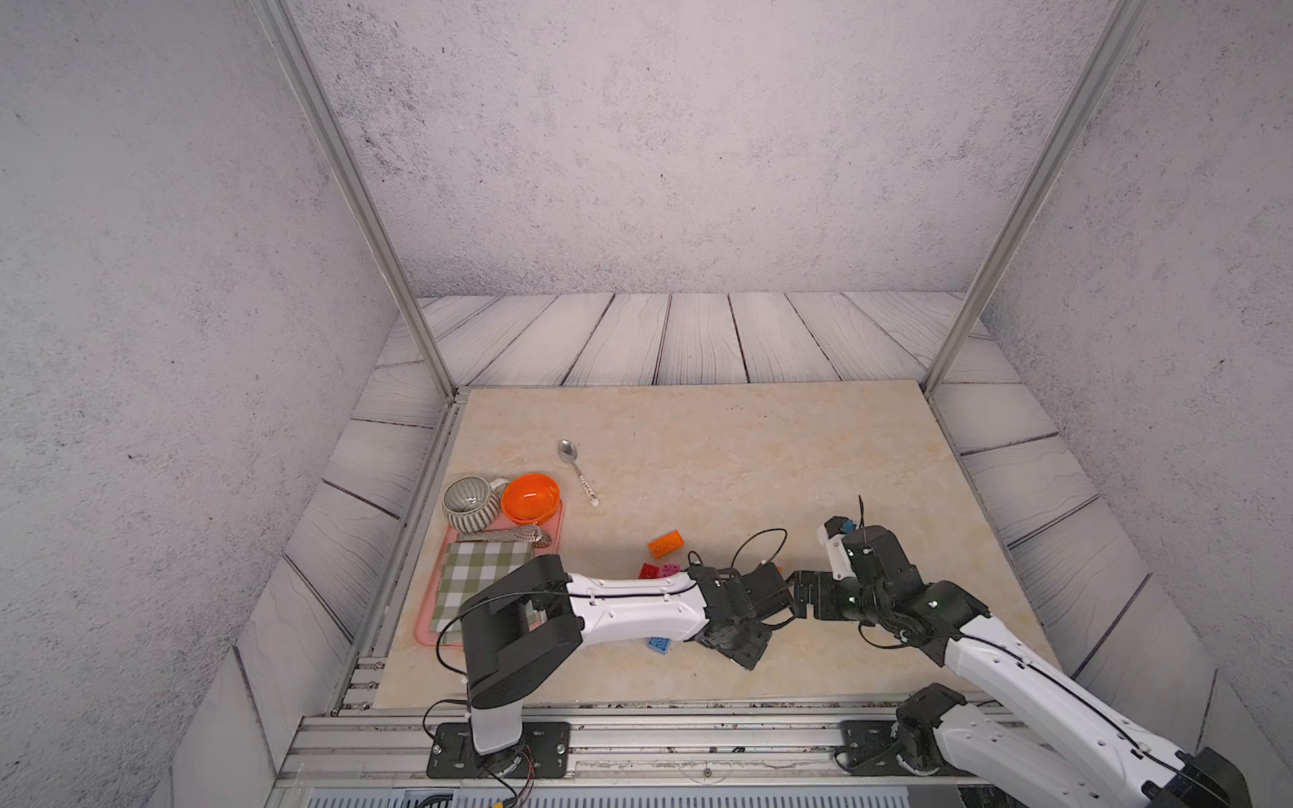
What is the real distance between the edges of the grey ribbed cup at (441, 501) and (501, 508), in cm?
12.4
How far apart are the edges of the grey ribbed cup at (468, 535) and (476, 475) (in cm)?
12.0
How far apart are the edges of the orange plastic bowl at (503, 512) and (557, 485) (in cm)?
11.2
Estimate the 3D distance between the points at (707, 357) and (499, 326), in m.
0.48
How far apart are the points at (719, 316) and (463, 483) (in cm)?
63.8
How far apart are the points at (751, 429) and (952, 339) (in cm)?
49.4
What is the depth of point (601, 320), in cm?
113.2
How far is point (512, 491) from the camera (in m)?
0.99
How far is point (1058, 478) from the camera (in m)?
0.88
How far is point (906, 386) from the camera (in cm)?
125.0
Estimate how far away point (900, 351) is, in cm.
120.5
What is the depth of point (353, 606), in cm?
90.0
